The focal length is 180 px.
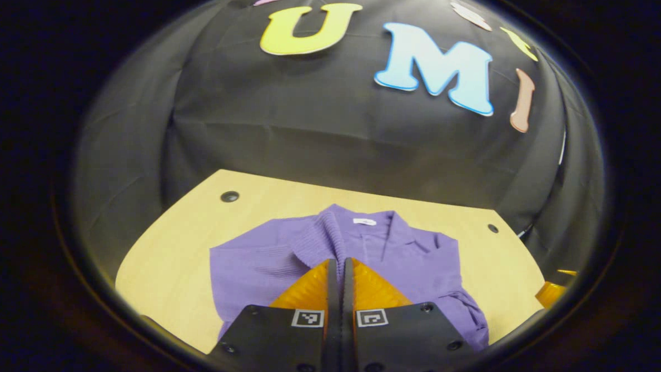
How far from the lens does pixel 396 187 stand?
0.564m

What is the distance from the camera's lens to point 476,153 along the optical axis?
443 mm

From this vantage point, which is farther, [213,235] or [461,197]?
[461,197]

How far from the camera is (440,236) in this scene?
0.343 m

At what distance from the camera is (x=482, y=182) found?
1.612 feet

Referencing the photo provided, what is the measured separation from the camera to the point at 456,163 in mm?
480

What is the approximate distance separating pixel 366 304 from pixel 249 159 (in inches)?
24.98

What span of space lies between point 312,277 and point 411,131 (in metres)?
0.499

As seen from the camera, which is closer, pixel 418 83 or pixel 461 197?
pixel 418 83

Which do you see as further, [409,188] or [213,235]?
[409,188]

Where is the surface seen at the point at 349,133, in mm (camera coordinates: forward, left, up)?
(496, -54, 175)

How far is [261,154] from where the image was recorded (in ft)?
1.893

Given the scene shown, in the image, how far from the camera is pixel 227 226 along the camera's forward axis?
1.146 feet

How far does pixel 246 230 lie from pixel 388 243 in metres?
0.307

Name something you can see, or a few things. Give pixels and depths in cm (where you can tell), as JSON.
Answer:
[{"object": "cardigan", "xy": [412, 254], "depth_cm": 30.7}, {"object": "sleeve", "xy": [318, 233]}]

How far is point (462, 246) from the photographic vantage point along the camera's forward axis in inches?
13.98

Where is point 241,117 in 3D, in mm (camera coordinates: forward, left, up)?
(520, 312, 267)

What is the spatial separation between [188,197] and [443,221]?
0.788 m
